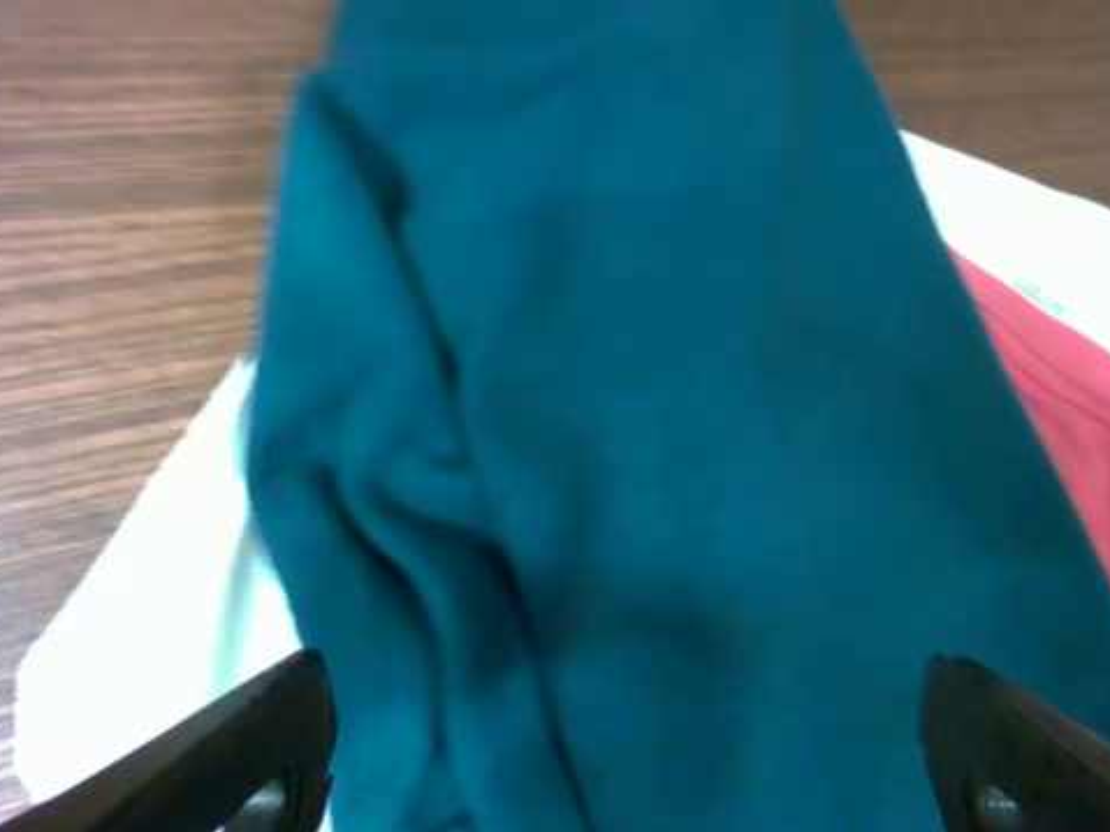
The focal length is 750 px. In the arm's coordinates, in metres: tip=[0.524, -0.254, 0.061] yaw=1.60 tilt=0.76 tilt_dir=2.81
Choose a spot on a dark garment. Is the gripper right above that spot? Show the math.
Dark garment: pixel (654, 485)
Going straight down, the gripper lands at: (555, 667)
Error right in the picture ≈ 0.020 m
Error up in the picture ≈ 0.036 m
Picture right, in the arm's axes = (cos(yaw), sin(yaw)) = (cos(1.60), sin(1.60)) = (-0.029, 1.000)
Picture up, in the arm's axes = (-sin(yaw), cos(yaw)) = (-1.000, -0.029)
Move = error right × picture right + error up × picture up = 0.020 × (-0.029, 1.000) + 0.036 × (-1.000, -0.029) = (-0.037, 0.019) m
New position = tip + move = (0.524, -0.254) + (-0.037, 0.019) = (0.487, -0.235) m
Length of the move = √((-0.037)² + 0.019²) = 0.042 m
Lined up (within 0.02 m)? 0.042 ≥ 0.02, so no
